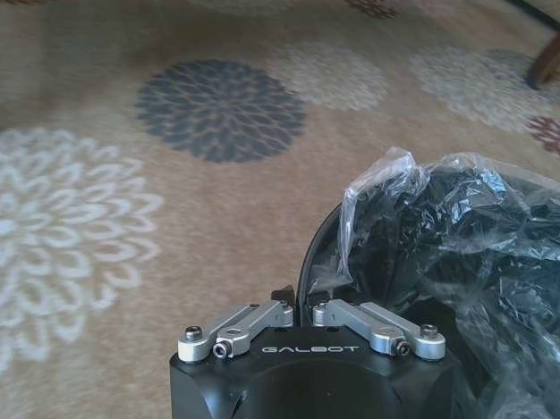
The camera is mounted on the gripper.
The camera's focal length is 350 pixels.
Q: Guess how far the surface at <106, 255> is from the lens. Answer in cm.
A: About 52.6 cm from the camera.
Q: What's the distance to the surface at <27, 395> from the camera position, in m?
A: I'd estimate 0.403 m.
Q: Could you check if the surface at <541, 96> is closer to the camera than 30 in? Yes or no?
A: no
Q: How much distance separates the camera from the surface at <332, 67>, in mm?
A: About 993 mm.
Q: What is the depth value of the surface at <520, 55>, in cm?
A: The surface at <520, 55> sits about 129.1 cm away.
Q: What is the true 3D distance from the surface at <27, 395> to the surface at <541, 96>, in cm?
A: About 144.9 cm, straight-line.
